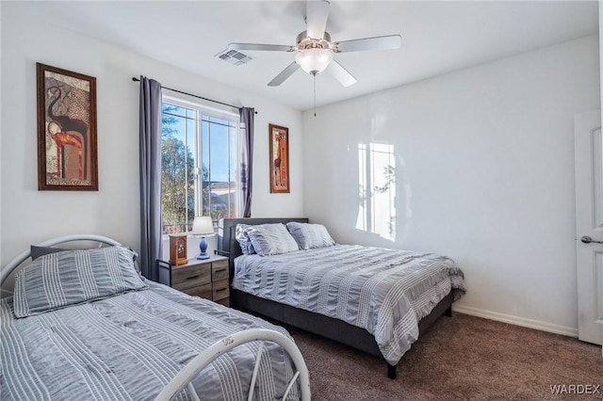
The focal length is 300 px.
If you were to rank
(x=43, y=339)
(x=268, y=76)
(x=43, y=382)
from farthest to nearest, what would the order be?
1. (x=268, y=76)
2. (x=43, y=339)
3. (x=43, y=382)

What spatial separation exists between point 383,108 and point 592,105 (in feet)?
6.69

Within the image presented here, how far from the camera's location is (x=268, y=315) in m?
2.97

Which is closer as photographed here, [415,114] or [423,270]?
[423,270]

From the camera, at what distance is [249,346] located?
1.32 m

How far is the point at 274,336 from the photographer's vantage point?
1.19 meters

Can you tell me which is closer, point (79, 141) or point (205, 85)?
point (79, 141)

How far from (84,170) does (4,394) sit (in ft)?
6.41

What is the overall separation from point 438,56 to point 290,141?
2.36 m

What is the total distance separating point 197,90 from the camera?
3.48 m

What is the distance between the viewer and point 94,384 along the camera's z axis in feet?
3.53

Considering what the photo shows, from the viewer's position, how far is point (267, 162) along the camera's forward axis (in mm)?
4340

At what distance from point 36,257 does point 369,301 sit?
96.9 inches

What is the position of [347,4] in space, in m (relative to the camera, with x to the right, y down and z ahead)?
(0.34, -1.46, 2.20)

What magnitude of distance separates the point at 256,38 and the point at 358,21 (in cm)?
90

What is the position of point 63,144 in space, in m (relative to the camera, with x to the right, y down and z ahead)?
(-1.97, -0.47, 2.46)

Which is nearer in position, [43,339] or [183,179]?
[43,339]

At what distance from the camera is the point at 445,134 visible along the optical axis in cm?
349

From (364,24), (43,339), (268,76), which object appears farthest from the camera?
(268,76)

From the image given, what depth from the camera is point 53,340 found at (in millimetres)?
1434

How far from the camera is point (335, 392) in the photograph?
1.98m

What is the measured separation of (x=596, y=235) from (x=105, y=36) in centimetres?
464

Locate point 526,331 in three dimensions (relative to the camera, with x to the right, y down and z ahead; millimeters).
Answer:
(2167, 1267, 2857)
